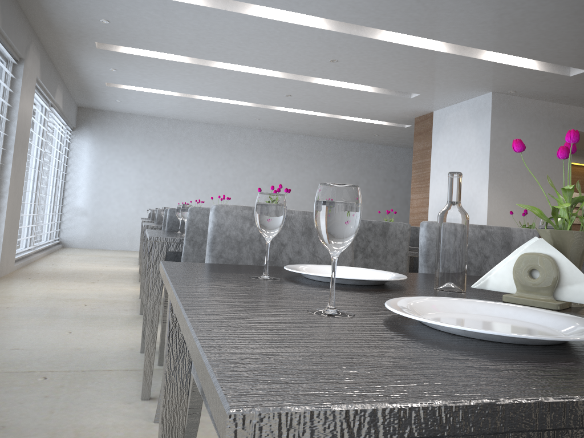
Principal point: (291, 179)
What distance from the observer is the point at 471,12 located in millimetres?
4028

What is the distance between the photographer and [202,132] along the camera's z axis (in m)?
9.66

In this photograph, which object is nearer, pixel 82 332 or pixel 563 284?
pixel 563 284

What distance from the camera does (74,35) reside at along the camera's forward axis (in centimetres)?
525

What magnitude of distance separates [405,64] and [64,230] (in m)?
6.60

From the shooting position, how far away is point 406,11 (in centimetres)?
411

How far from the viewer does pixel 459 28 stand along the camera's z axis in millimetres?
4368

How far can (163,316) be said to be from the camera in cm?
243

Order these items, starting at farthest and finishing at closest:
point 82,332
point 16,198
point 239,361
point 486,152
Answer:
point 486,152
point 16,198
point 82,332
point 239,361

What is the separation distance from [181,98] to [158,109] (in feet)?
3.81

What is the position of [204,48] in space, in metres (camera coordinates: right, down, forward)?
(-0.93, -1.39, 5.38)

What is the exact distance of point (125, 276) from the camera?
5.58 meters

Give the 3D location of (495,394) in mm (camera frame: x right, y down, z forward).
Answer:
(122, 130, 303)

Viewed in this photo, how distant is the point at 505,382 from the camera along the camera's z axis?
331mm

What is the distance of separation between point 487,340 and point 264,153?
31.5 feet

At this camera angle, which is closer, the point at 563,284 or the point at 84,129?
the point at 563,284

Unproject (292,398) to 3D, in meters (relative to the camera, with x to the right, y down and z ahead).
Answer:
(0.00, 0.12, 0.27)

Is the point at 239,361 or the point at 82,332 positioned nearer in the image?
the point at 239,361

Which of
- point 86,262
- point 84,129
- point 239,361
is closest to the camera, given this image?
point 239,361

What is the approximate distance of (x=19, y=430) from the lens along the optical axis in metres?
1.62

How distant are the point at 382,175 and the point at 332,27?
253 inches

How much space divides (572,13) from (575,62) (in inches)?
48.6

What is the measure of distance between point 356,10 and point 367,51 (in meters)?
0.97
